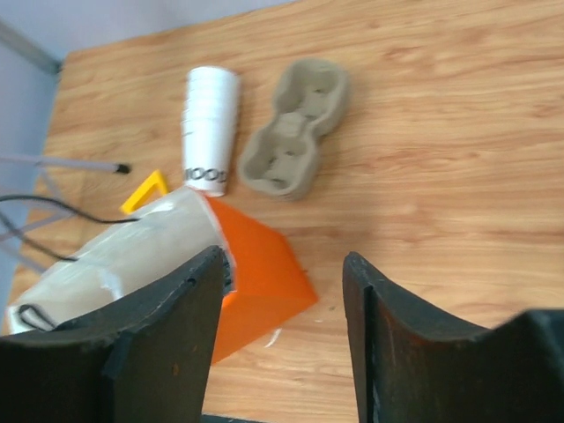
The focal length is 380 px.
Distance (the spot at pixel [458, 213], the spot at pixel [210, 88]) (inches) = 16.3
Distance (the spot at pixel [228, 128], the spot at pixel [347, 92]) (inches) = 7.7
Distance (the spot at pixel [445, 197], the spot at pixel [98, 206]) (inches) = 24.1
